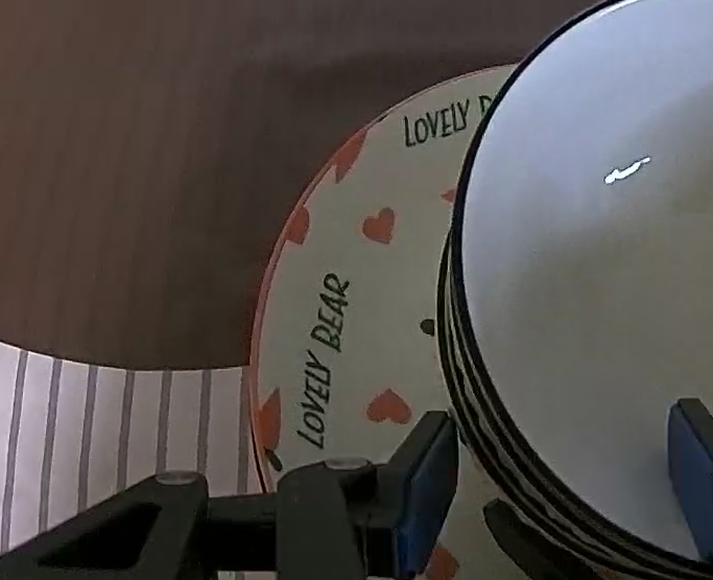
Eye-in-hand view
From the lens, point (386, 267) is about 21.7 cm away.
The camera is separated from point (429, 114) by 22.9 cm.
The distance from the camera to point (24, 352) comes out to 27.6 cm.
In camera coordinates, point (308, 18) has a depth of 31.6 cm.
